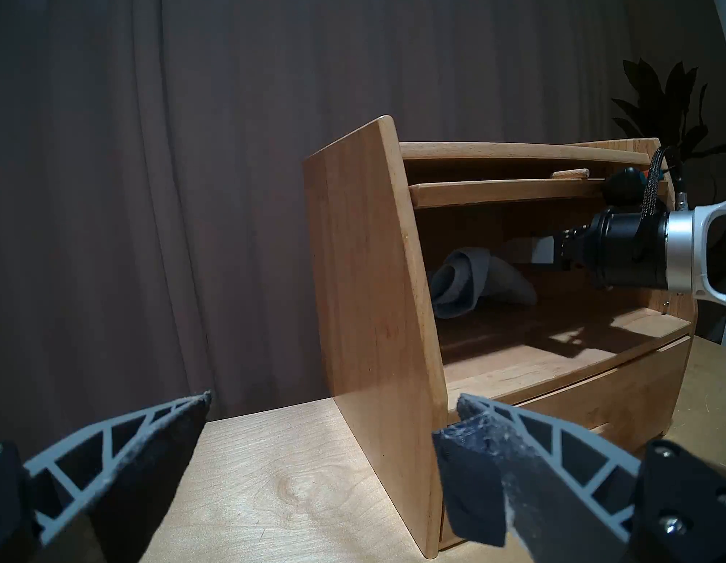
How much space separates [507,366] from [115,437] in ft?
1.101

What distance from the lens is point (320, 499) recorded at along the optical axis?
0.384 meters

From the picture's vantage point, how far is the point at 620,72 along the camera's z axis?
1.348 m

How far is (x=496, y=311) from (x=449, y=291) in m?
0.099

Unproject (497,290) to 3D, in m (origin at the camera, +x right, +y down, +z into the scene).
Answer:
(0.178, 0.011, 0.466)

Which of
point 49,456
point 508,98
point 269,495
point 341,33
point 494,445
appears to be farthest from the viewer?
point 508,98

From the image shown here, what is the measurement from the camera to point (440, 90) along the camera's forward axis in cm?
113.0

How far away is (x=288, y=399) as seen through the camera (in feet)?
3.753

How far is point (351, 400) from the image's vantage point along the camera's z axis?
0.473 meters

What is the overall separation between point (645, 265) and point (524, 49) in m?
1.254

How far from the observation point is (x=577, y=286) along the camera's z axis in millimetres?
551

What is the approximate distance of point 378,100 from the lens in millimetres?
1088

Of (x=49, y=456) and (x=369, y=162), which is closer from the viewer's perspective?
(x=49, y=456)

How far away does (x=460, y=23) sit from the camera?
43.34 inches

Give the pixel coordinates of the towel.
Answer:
[462,279]

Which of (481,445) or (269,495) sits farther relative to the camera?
(269,495)

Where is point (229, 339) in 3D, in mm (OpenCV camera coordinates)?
(-407, 174, 1037)

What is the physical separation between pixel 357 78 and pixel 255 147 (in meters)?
0.380
